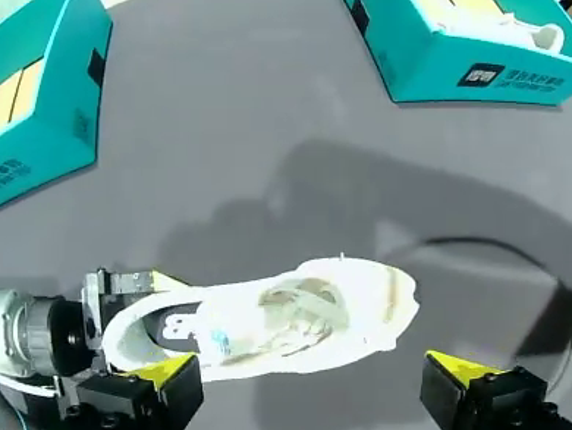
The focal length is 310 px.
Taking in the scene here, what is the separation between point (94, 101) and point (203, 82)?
6.39 inches

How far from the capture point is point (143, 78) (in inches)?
15.27

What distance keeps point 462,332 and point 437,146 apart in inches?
9.32

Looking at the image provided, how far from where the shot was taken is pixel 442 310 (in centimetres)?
31.6

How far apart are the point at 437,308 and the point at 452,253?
0.227 ft

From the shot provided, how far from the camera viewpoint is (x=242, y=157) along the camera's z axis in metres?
0.357

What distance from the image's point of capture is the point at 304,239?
335 millimetres

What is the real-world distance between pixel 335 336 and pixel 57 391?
0.295 meters

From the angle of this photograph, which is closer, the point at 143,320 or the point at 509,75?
the point at 143,320

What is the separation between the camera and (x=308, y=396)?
0.296 meters

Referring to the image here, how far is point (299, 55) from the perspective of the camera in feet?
1.287

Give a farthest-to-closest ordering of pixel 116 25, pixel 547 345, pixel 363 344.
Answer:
pixel 116 25, pixel 547 345, pixel 363 344

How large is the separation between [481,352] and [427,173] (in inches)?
9.33

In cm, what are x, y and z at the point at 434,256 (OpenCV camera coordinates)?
(17.3, 4.5, 33.0)

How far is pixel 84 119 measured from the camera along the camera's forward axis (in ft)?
1.090

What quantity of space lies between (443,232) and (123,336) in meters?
0.353

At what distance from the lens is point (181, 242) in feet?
1.099

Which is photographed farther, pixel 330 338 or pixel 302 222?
pixel 302 222

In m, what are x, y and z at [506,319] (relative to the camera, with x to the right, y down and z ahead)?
(0.284, 0.128, 0.311)

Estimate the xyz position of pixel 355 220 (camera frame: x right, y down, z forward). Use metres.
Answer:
(0.077, 0.006, 0.339)

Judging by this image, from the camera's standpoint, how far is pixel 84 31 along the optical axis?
321mm

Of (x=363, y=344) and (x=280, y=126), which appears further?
(x=280, y=126)

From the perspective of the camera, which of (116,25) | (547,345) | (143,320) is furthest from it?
(116,25)
